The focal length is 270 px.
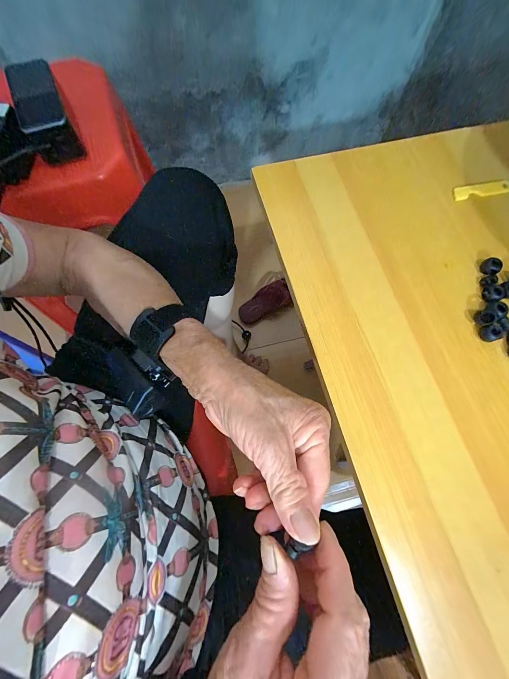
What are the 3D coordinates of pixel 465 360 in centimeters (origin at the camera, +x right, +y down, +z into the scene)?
(20.2, 2.1, 25.6)

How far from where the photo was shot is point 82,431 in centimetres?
20.5

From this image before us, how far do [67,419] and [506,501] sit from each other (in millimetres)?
355

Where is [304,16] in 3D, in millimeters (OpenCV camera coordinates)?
(101, -650, 549)

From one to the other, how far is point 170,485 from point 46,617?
0.342 feet

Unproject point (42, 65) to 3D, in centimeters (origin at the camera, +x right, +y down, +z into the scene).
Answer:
(-29.1, -37.5, 37.8)

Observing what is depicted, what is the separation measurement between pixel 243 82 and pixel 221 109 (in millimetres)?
104

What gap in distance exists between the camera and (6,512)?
0.457 ft

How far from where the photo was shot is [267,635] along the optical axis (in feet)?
0.45

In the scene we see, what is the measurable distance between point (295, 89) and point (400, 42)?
26.0 cm

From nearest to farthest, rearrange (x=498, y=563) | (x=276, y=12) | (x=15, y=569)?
(x=15, y=569)
(x=498, y=563)
(x=276, y=12)

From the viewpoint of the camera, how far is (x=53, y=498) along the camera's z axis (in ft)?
0.54

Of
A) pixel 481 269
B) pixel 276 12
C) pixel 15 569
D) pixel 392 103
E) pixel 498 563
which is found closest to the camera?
pixel 15 569

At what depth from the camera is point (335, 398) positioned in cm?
24.9

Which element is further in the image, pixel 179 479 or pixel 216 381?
pixel 179 479

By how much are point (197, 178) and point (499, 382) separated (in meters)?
0.41

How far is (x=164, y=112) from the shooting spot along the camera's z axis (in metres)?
0.77

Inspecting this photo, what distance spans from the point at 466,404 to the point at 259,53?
0.77m

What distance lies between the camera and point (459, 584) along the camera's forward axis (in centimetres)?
20.2

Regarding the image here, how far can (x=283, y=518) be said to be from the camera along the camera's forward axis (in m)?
0.16

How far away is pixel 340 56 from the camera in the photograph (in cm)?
67.5

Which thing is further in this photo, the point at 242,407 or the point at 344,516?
the point at 344,516

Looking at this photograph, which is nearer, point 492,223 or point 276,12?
point 492,223
